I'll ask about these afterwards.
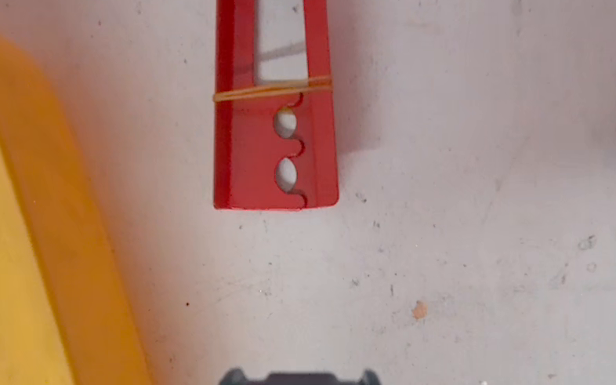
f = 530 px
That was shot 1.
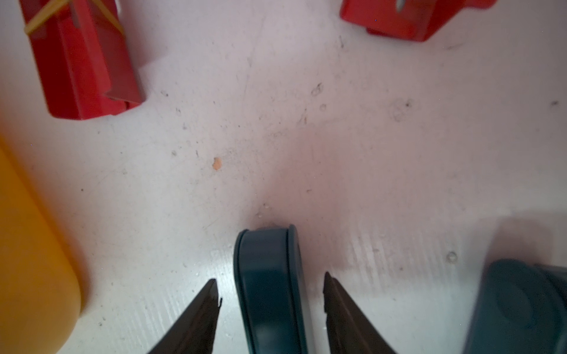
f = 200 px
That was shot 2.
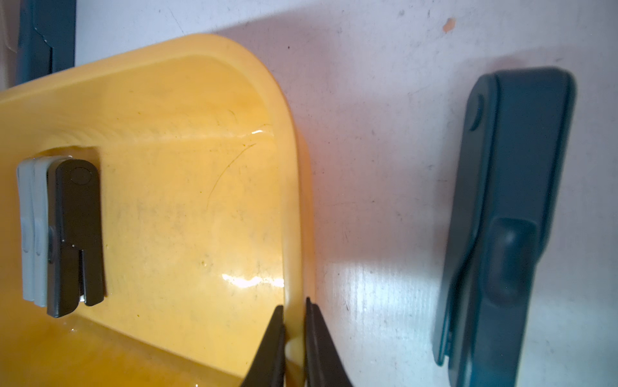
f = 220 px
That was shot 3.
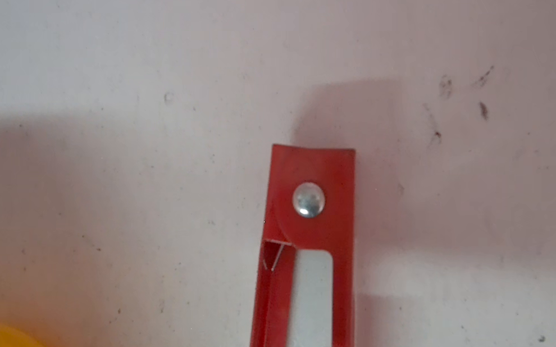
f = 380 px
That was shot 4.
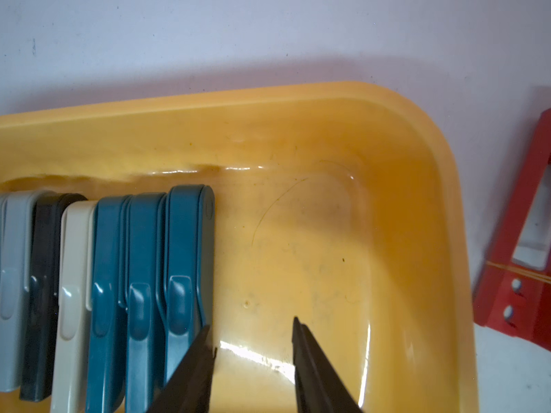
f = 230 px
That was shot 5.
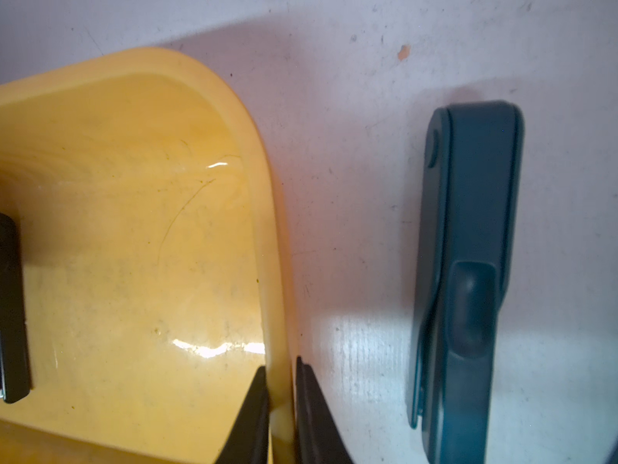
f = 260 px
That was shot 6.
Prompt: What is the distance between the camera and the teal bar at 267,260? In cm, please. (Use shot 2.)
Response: 8.1

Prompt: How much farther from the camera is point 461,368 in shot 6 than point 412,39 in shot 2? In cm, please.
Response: 2.5

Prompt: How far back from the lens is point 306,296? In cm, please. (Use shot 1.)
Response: 20.5

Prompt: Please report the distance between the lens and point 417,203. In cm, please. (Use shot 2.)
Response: 9.5

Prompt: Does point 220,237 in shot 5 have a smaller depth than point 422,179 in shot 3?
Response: No.

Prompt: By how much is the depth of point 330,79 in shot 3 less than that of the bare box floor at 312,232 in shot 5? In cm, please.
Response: 3.9

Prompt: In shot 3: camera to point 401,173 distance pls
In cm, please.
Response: 13.1

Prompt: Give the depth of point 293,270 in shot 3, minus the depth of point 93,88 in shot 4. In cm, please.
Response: -7.4

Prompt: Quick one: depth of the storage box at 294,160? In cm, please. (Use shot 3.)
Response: 7.9

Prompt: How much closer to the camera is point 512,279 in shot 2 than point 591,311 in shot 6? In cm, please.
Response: 4.8

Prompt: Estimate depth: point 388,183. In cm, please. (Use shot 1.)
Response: 20.0

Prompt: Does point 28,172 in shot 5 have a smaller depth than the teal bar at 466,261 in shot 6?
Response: No.

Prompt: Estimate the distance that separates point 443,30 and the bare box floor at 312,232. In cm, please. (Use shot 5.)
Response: 17.2

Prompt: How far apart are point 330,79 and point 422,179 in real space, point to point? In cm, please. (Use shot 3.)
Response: 8.2

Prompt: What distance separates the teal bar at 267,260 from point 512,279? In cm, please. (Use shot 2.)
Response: 9.9

